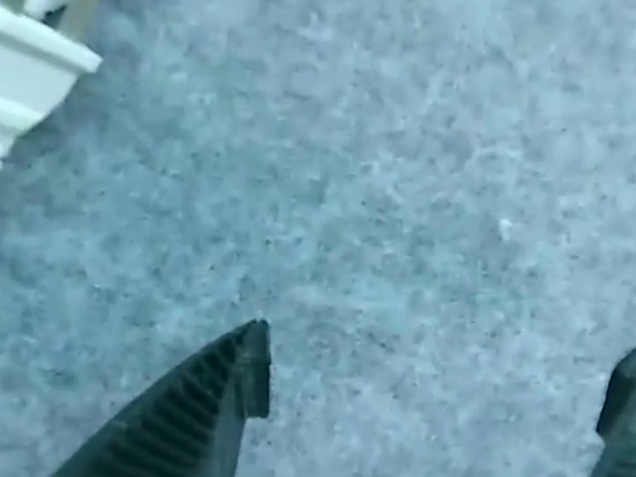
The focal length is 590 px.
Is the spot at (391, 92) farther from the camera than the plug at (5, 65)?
yes
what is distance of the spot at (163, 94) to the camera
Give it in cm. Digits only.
12.5
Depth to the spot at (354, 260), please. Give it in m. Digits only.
0.128
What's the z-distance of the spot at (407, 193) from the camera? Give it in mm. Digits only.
128
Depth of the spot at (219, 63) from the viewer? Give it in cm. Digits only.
12.5
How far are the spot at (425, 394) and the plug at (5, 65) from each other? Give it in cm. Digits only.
10.5
